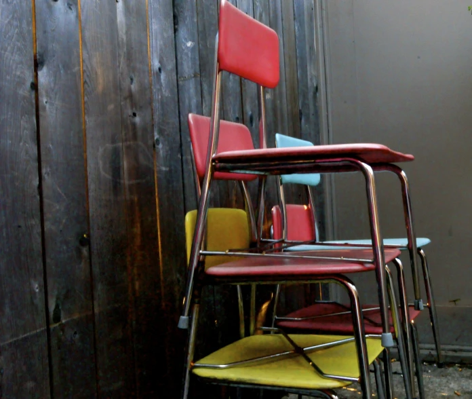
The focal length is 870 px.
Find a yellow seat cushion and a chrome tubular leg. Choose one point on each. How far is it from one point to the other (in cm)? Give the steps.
Yellow seat cushion: pixel (287, 364), depth ≈ 185.5 cm
Chrome tubular leg: pixel (203, 201), depth ≈ 181.7 cm
Offset in the image plane ≈ 39.0 cm
Depth offset = 185.5 − 181.7 = 3.8 cm
Distance = √(offset in the image plane² + depth offset²) = √(39.0² + 3.8²) = 39.2 cm
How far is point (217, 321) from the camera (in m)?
2.62
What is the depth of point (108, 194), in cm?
206.2
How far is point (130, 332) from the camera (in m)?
2.12
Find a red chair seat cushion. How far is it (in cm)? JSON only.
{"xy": [313, 154], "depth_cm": 167.6}
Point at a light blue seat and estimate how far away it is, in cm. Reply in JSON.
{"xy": [386, 241], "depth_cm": 296.5}
